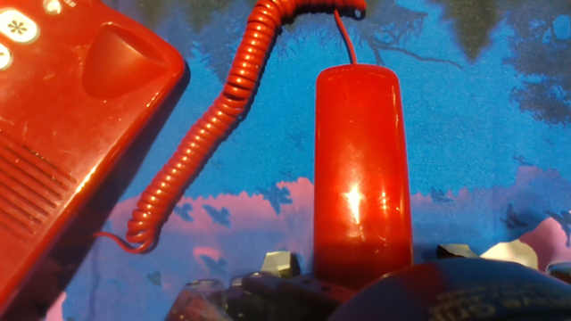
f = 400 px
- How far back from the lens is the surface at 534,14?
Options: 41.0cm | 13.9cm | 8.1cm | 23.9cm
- 23.9cm
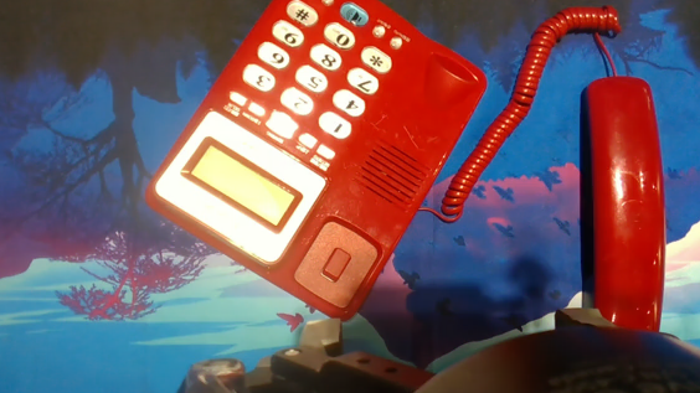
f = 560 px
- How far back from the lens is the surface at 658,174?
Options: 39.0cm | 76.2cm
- 39.0cm
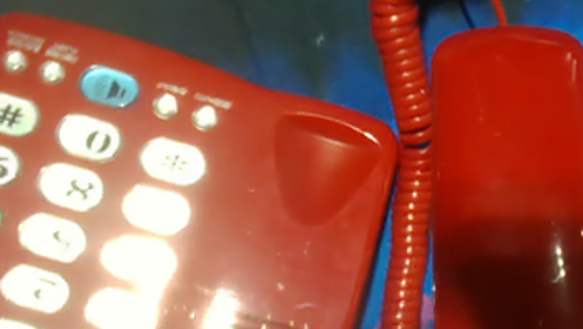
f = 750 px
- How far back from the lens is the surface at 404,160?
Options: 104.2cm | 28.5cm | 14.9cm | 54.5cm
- 28.5cm
